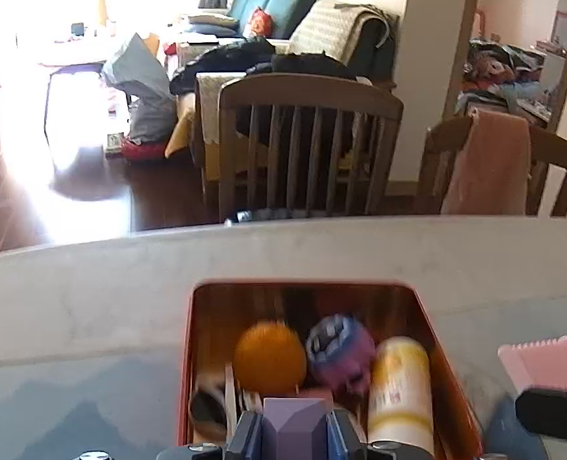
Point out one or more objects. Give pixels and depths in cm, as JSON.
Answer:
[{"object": "orange ball", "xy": [269, 358], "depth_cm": 33.2}, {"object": "red tin box", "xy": [456, 386], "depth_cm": 30.6}, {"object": "small purple cup", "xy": [294, 449], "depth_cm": 12.1}, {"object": "purple toy", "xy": [340, 351], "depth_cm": 34.3}]

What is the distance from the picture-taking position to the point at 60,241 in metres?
1.913

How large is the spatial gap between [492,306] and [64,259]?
1.522ft

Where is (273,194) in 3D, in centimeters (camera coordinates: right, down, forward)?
(-2.7, -9.3, 128.5)

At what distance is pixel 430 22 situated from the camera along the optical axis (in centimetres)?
196.2

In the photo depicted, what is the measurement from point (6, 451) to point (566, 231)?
752 millimetres

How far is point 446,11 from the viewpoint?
1.948 m

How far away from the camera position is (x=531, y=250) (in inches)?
23.66

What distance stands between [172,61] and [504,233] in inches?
104.41

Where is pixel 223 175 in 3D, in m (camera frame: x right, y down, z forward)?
(-0.150, -0.138, 1.223)

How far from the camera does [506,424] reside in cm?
35.1

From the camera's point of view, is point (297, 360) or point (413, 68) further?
point (413, 68)

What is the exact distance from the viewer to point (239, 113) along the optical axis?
4.020 feet

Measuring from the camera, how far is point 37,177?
7.979 ft

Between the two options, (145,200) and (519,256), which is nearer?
(519,256)

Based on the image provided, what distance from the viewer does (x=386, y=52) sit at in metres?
2.035

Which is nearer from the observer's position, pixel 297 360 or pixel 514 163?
pixel 297 360

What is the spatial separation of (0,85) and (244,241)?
4.529 metres
